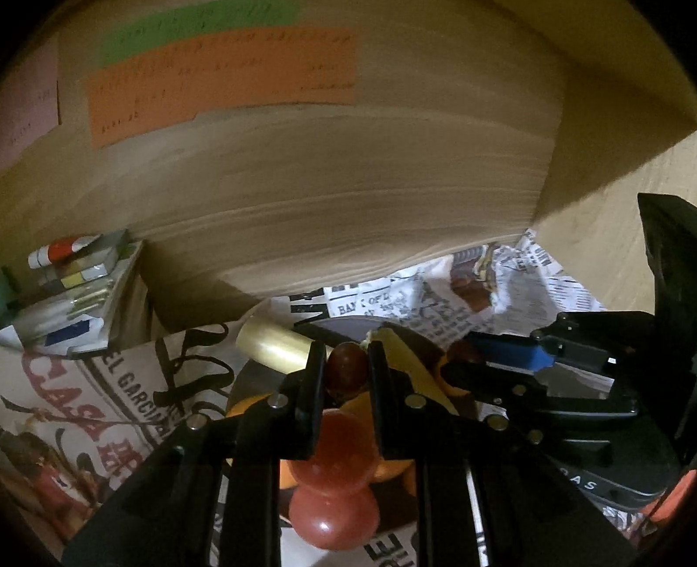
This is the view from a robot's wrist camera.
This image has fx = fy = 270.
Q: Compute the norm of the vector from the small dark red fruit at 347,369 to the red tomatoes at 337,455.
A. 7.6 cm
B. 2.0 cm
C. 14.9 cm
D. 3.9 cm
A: D
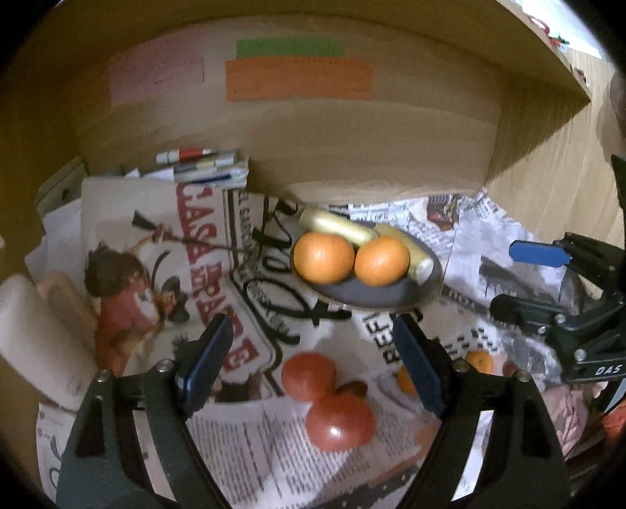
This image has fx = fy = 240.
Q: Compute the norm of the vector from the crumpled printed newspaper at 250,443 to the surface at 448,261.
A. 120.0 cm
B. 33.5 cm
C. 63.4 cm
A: B
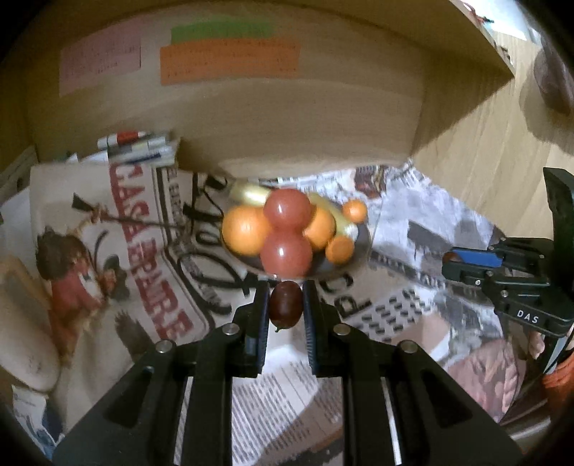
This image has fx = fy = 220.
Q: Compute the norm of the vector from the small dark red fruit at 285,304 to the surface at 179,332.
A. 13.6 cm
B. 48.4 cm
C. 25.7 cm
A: A
